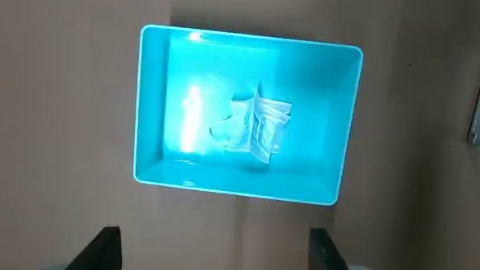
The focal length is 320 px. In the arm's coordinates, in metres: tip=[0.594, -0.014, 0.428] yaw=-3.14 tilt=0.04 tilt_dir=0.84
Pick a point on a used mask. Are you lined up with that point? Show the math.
Used mask: at (253, 129)
Where the gripper would land: (240, 119)
Error right in the picture ≈ 0.024 m
Error up in the picture ≈ -0.017 m
Picture right, in the arm's axes = (cos(yaw), sin(yaw)) = (cos(-3.14), sin(-3.14)) = (-1.000, -0.002)
Picture up, in the arm's axes = (-sin(yaw), cos(yaw)) = (0.002, -1.000)
Move = error right * picture right + error up * picture up = 0.024 * (-1.000, -0.002) + (-0.017) * (0.002, -1.000) = (-0.024, 0.017) m
Goal = tip + move = (0.594, -0.014) + (-0.024, 0.017) = (0.570, 0.003) m
Length of the move = sqrt((-0.024)^2 + 0.017^2) = 0.029 m
Lined up (within 0.02 m)? 0.029 >= 0.02, so no
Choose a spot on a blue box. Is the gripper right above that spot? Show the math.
Blue box: at (233, 183)
Where the gripper would land: (240, 119)
Error right in the picture ≈ -0.011 m
Error up in the picture ≈ -0.098 m
Picture right, in the arm's axes = (cos(yaw), sin(yaw)) = (cos(-3.14), sin(-3.14)) = (-1.000, -0.002)
Picture up, in the arm's axes = (-sin(yaw), cos(yaw)) = (0.002, -1.000)
Move = error right * picture right + error up * picture up = -0.011 * (-1.000, -0.002) + (-0.098) * (0.002, -1.000) = (0.011, 0.098) m
Goal = tip + move = (0.594, -0.014) + (0.011, 0.098) = (0.605, 0.084) m
Length of the move = sqrt(0.011^2 + 0.098^2) = 0.099 m
Lined up (within 0.02 m)? 0.099 >= 0.02, so no
